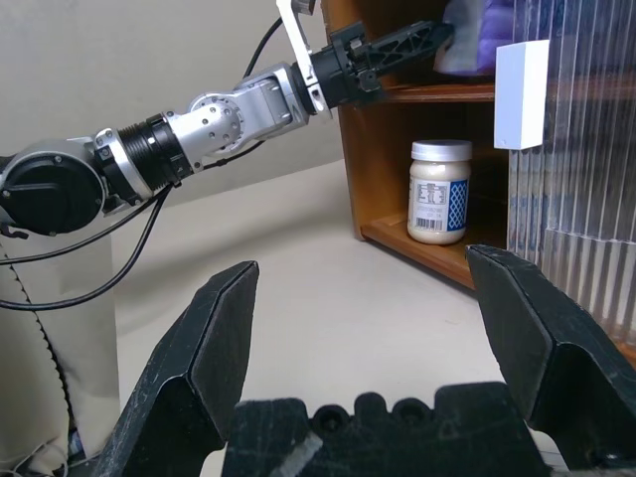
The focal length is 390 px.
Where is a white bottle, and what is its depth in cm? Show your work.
Position in the image: (440, 169)
Endpoints: (436, 244), (442, 141)
Span in pixels = √((442 − 436)² + (244 − 141)²) = 103 px
Actual span ≈ 9.6 cm
Depth = focal length × actual span / span in pixels = 390 × 9.6 / 103 = 36.3 cm
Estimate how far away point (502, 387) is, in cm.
6.2
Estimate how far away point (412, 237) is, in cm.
38.6
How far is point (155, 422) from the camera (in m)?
0.062
